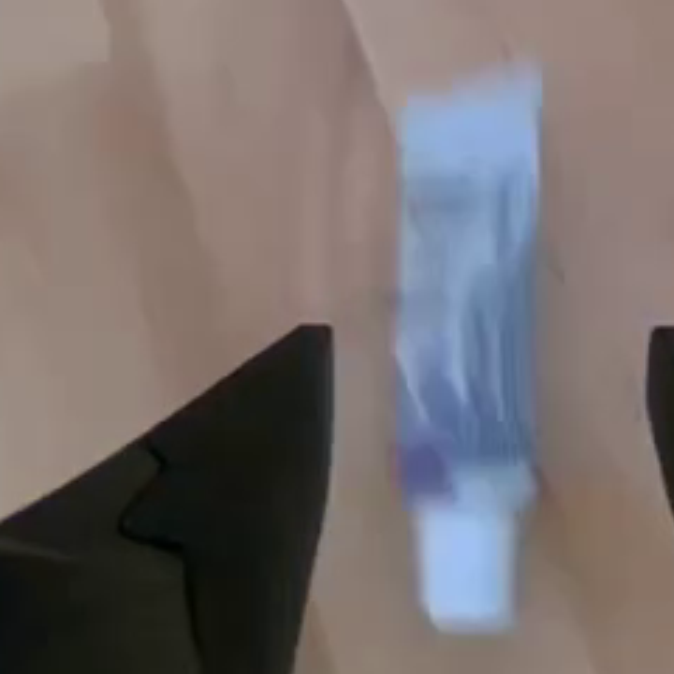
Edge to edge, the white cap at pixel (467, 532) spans 1.8 centimetres.
